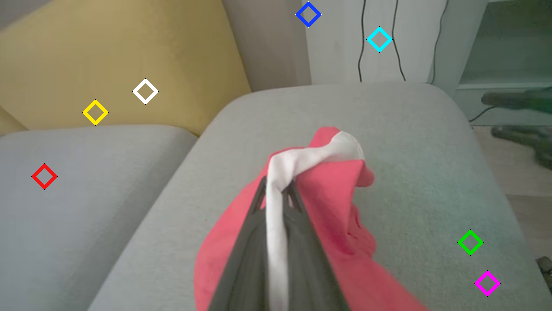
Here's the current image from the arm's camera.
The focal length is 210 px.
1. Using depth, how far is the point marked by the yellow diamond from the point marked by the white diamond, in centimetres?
28.1
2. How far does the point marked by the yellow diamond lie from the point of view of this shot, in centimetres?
69.0
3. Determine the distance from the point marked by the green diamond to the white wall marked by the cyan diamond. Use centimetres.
85.9
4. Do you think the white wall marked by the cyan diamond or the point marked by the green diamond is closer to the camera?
point marked by the green diamond
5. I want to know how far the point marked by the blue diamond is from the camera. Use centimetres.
82.3
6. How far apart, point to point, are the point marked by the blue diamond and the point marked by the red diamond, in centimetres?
103.0
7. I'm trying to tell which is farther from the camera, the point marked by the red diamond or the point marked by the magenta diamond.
point marked by the red diamond
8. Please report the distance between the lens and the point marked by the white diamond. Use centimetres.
56.6
